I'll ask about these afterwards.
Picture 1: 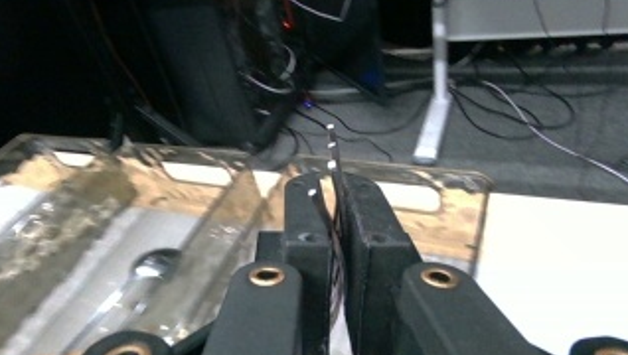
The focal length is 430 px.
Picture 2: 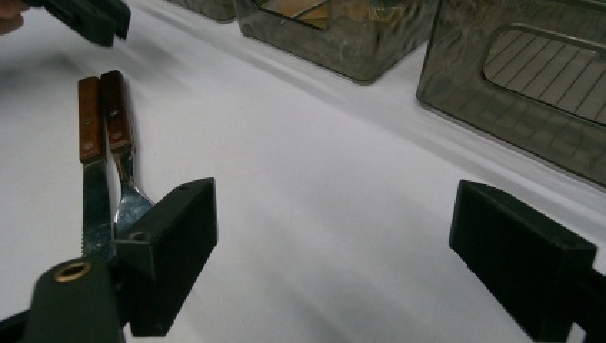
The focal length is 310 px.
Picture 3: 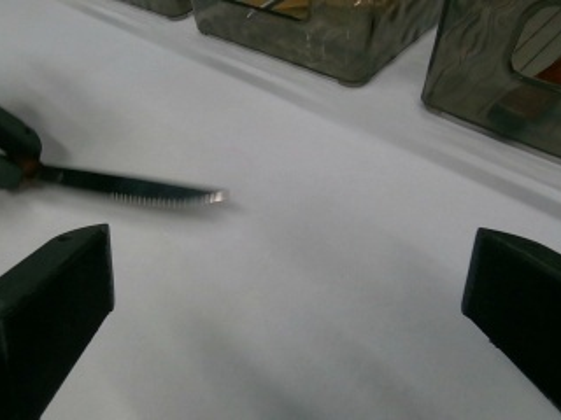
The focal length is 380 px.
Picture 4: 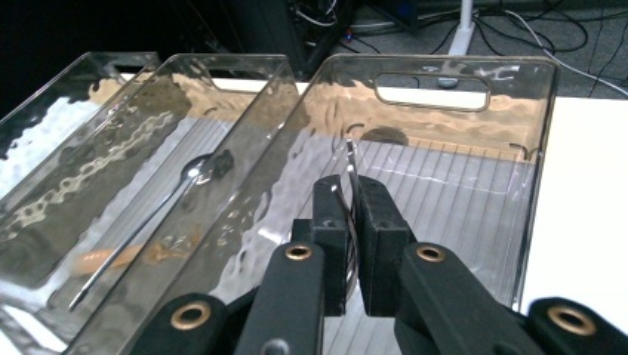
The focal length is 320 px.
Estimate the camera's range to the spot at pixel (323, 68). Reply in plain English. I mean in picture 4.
The distance from the camera to the spot at pixel (323, 68) is 0.8 ft.
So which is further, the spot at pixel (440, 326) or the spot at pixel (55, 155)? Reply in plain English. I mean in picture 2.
Ranking the spot at pixel (440, 326) and the spot at pixel (55, 155) by depth, the farther comes out as the spot at pixel (55, 155).
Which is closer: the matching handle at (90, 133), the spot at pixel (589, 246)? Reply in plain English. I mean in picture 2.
Between the matching handle at (90, 133) and the spot at pixel (589, 246), the one closer to the camera is the spot at pixel (589, 246).
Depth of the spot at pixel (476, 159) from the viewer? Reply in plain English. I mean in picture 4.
The depth at the spot at pixel (476, 159) is 0.8 ft.
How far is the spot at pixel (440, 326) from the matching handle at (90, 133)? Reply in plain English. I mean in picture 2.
The spot at pixel (440, 326) and the matching handle at (90, 133) sit about 0.7 ft from each other.
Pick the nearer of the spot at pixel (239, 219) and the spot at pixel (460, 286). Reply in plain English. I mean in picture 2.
Of the spot at pixel (239, 219) and the spot at pixel (460, 286), the shallower in depth is the spot at pixel (460, 286).
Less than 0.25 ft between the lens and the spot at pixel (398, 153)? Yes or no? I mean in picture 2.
No
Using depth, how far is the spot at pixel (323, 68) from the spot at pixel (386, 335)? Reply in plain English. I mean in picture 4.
The estimated distance from the spot at pixel (386, 335) to the spot at pixel (323, 68) is 0.6 ft.
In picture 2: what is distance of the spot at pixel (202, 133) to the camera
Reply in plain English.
From the lens, the spot at pixel (202, 133) is about 0.7 ft away.
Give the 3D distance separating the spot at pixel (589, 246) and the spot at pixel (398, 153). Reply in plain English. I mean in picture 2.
The segment joining the spot at pixel (589, 246) and the spot at pixel (398, 153) has a length of 0.4 ft.
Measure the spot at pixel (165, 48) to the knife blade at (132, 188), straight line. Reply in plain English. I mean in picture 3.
The distance from the spot at pixel (165, 48) to the knife blade at (132, 188) is 0.5 ft.
